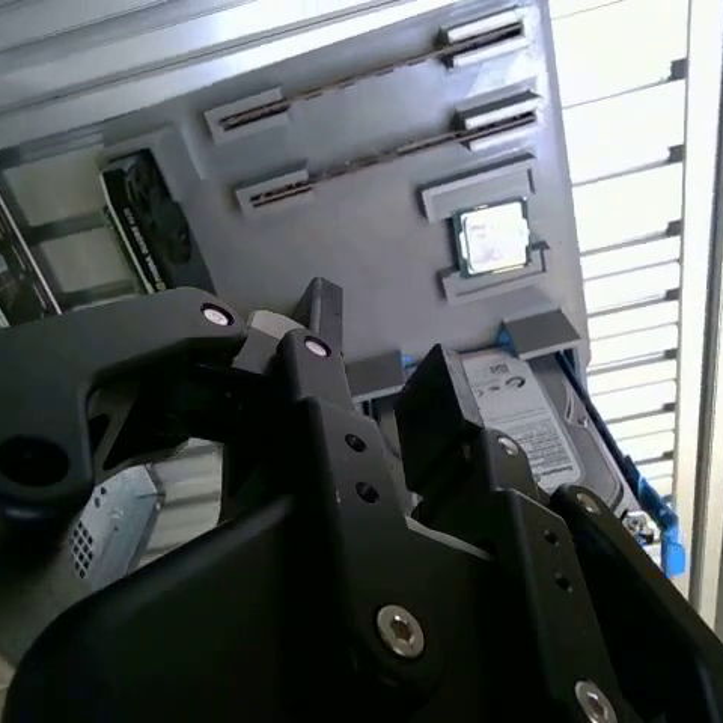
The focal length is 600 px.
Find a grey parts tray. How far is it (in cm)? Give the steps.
Location: (342, 157)
Opposite edges: (357, 39), (395, 349)
Span in pixels = √((395 - 357)² + (349 - 39)²) = 312 px
Actual span ≈ 16.0 cm
Distance from the camera = focal length × actual span / span in pixels = 600 × 16.0 / 312 = 30.8 cm
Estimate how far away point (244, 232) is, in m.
0.309
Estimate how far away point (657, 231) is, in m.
0.320
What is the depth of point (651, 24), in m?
0.271
